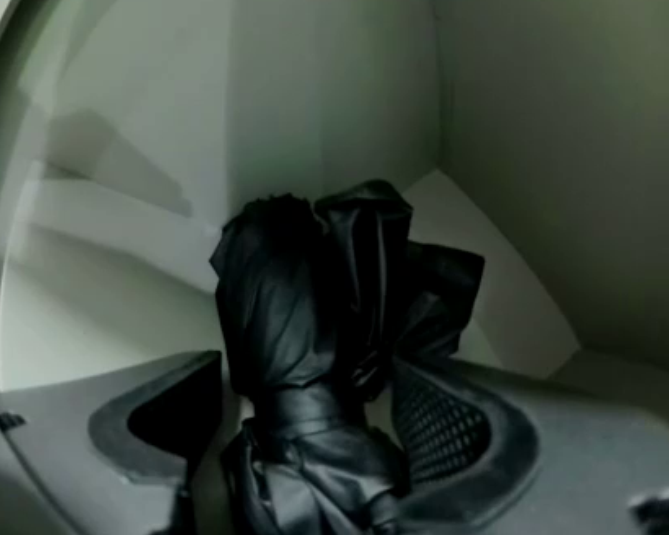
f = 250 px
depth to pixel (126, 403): 2 in
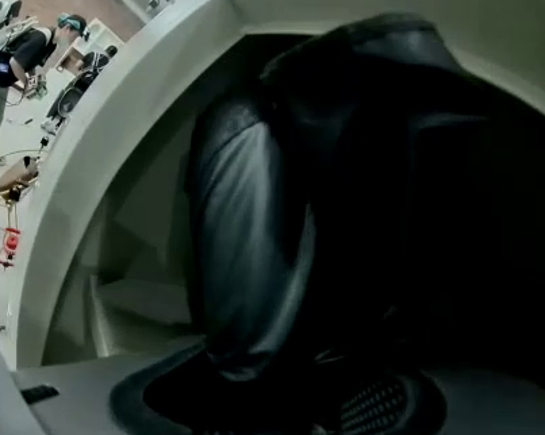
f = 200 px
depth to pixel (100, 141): 3 in
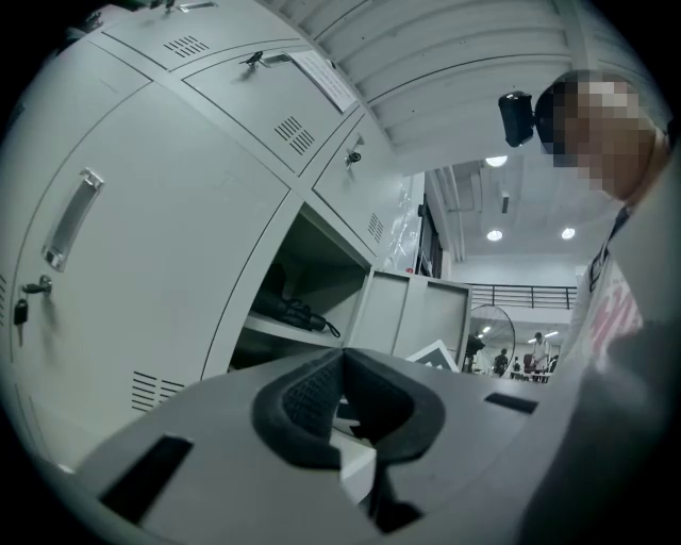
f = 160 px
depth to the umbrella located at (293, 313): 15 in
